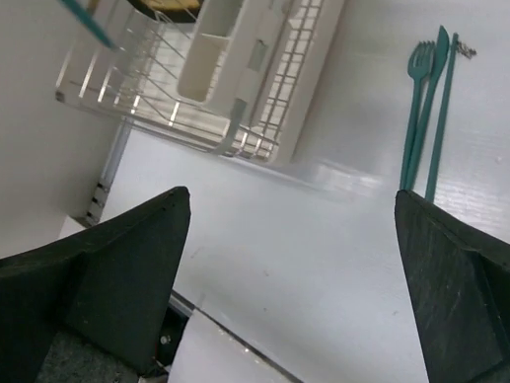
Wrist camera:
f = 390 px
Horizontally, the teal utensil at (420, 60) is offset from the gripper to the right.
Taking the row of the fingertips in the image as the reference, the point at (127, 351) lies below it.
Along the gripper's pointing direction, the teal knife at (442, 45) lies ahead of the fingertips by 267 mm.
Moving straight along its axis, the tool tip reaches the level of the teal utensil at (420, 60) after 258 mm.
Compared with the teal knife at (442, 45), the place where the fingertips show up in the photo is lower.
